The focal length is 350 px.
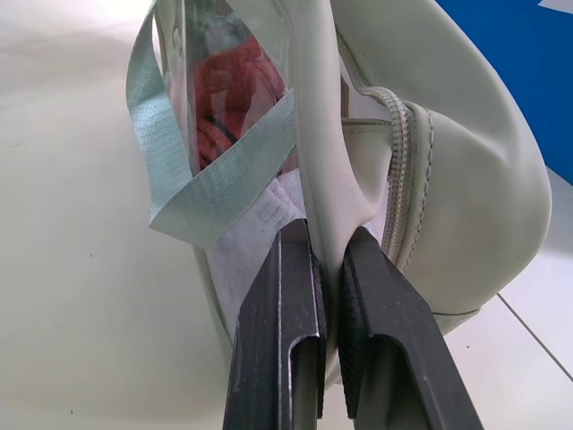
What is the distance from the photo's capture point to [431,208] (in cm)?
9.0

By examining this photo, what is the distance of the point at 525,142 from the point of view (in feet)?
0.303

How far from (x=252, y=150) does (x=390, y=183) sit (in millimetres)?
53

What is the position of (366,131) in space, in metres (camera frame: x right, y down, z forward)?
(0.021, -0.021, 0.089)

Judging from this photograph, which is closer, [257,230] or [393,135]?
[393,135]

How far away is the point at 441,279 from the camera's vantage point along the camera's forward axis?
0.102 meters

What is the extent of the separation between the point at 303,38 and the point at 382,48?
0.039 meters

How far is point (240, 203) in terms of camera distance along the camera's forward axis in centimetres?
13.1

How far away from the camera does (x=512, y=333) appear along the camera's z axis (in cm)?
19.8

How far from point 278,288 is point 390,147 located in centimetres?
4.7

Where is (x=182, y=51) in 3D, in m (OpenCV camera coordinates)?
(-0.053, -0.087, 0.187)

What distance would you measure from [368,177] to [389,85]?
40 millimetres

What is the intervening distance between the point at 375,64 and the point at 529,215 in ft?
0.205

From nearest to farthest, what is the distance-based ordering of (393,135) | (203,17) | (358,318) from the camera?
(358,318)
(393,135)
(203,17)

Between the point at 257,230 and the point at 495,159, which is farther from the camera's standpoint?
the point at 257,230

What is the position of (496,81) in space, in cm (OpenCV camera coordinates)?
(6.0, -3.7, 9.7)

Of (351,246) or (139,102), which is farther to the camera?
(139,102)

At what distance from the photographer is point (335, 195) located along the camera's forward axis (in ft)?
0.240

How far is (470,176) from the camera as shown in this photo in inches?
3.49

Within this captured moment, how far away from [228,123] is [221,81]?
23 mm

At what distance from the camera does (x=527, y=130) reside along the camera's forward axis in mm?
95

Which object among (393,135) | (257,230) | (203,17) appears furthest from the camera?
(203,17)

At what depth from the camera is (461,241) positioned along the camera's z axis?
95 mm
